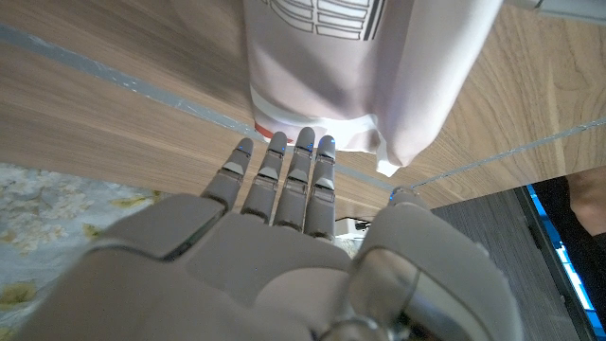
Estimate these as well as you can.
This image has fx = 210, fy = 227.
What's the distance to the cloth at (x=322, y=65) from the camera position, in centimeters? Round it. 15 cm.
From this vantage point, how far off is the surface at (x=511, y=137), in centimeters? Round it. 30 cm.
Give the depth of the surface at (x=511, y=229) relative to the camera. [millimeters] 1381 mm.
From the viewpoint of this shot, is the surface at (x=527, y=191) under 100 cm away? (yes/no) No.
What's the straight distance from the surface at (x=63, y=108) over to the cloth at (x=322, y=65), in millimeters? 265 mm.
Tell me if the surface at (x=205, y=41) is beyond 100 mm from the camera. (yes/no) Yes.
